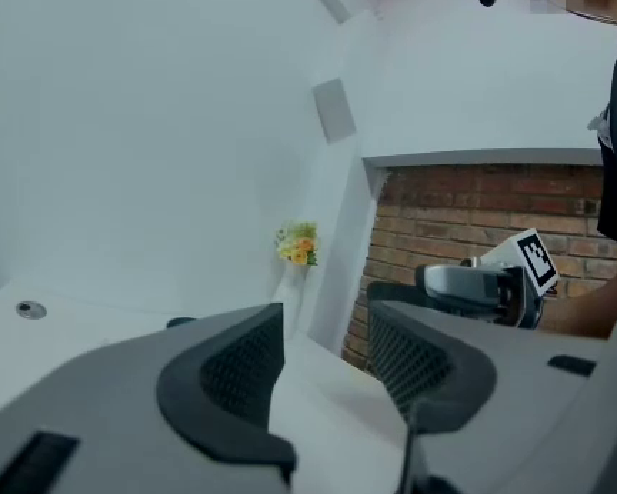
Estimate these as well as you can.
the point at [340, 251] to the point at [430, 329] depth separation (inches) = 25.5
depth reading for the point at [212, 76] (inches) = 17.7
the point at [317, 117] → the point at [340, 251] length (inches) = 19.6
distance camera to the point at [367, 163] (inches) = 28.3
depth to the point at [292, 180] (inches) = 27.3
the point at [183, 307] depth (inches) = 22.2
sensor-to-point at [317, 117] distance (inches) = 27.5
